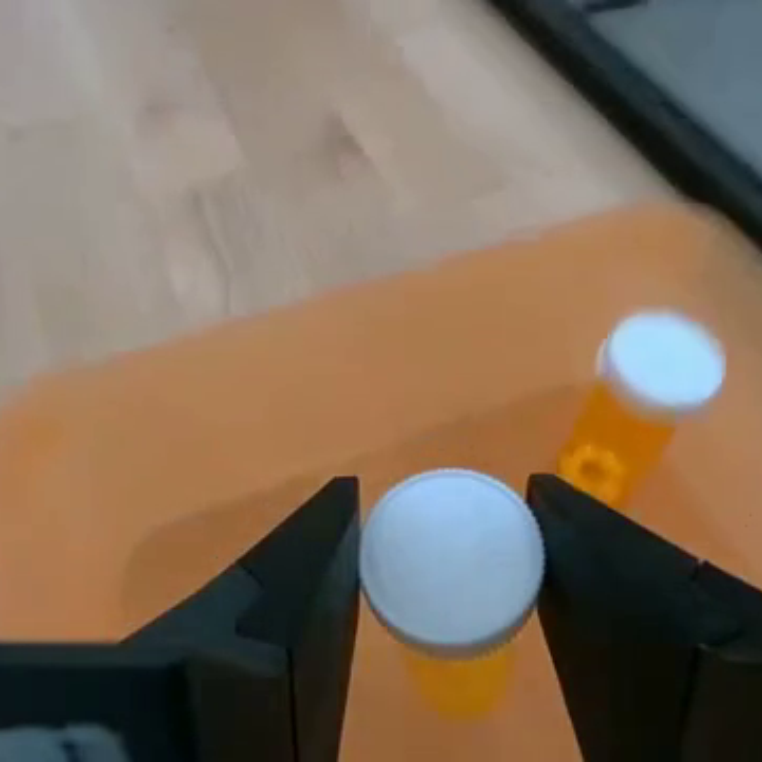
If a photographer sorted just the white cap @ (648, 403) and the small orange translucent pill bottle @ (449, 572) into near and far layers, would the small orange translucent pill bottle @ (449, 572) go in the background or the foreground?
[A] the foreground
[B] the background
A
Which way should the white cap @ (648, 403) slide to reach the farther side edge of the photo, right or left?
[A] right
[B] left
B
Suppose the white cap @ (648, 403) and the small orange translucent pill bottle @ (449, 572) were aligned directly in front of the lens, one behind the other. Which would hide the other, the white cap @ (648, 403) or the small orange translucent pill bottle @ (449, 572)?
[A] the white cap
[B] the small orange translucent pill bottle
B
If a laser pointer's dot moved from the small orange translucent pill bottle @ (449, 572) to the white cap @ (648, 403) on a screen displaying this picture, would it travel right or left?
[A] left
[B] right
B
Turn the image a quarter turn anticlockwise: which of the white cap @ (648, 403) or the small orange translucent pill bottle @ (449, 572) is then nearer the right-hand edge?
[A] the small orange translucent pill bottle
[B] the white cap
A
